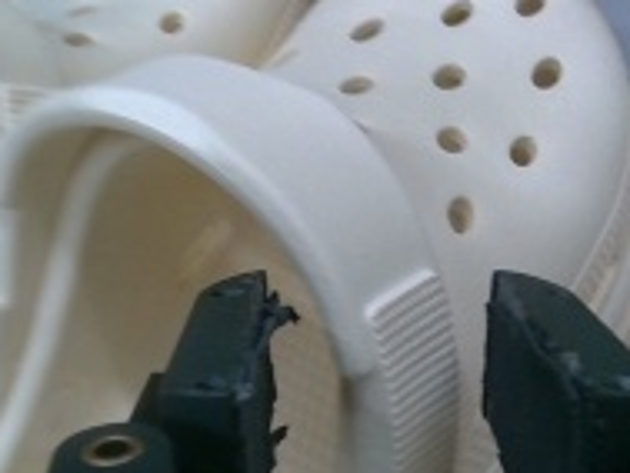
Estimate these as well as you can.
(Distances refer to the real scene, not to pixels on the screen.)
The distance from point x=355, y=244 to point x=431, y=74 is 80 millimetres.
In terms of distance to the camera, between point x=398, y=38 and point x=498, y=298 the larger belongs to point x=398, y=38.
Of point x=355, y=244 and point x=18, y=301, the camera is closer to point x=355, y=244.
Point x=61, y=101 sits 107 millimetres from the camera.
The camera is separated from point x=65, y=311 by 139 millimetres.
Seen from the camera, point x=431, y=74 lies at a depth of 163 millimetres.
